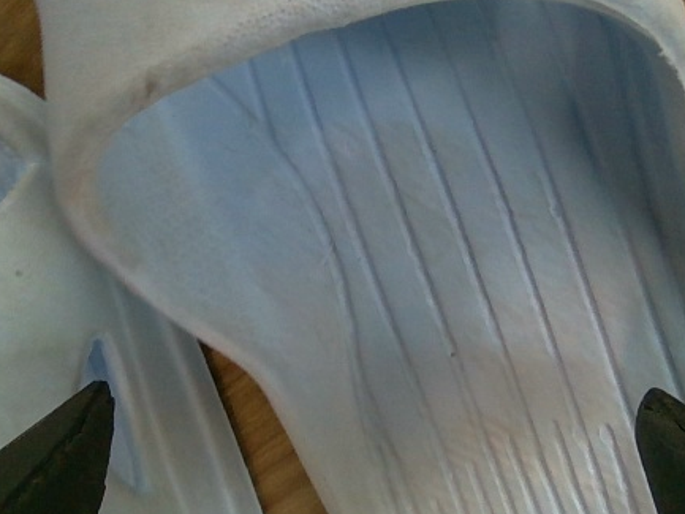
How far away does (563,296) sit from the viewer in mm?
116

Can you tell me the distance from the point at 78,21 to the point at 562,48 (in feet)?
0.259

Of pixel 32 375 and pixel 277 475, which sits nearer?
pixel 32 375

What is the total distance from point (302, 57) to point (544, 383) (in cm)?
7.7

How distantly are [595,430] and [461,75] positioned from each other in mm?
70

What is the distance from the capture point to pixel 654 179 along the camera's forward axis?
0.109m

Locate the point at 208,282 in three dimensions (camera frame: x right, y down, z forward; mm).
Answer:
(-24, 5, 112)

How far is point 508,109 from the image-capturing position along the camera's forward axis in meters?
0.114

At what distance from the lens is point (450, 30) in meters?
0.115

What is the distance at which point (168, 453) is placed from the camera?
0.406 ft

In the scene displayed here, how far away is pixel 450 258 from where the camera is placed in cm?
11.9

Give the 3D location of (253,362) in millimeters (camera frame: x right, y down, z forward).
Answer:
(-17, 20, 118)

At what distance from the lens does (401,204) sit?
0.393 feet

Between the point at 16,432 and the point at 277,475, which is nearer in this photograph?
the point at 16,432

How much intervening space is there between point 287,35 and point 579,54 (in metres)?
0.064

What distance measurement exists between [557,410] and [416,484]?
0.031 metres

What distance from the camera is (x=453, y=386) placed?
0.123m

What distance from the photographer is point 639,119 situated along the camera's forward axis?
0.107 m

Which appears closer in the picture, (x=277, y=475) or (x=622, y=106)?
(x=622, y=106)

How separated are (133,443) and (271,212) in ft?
0.169

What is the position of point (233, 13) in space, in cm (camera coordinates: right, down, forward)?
(-1.2, -2.6, 6.7)
